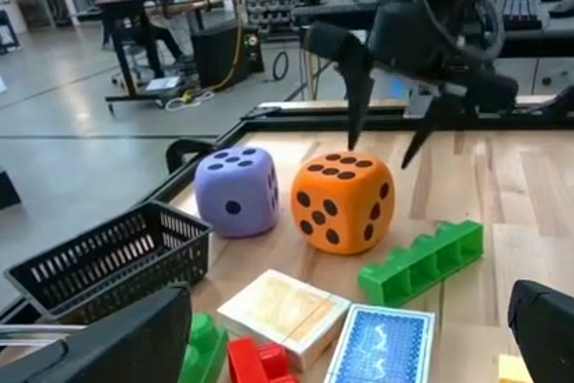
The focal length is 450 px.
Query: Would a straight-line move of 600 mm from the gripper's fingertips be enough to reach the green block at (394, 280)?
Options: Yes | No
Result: Yes
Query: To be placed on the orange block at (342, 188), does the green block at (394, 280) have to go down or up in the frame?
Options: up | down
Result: up
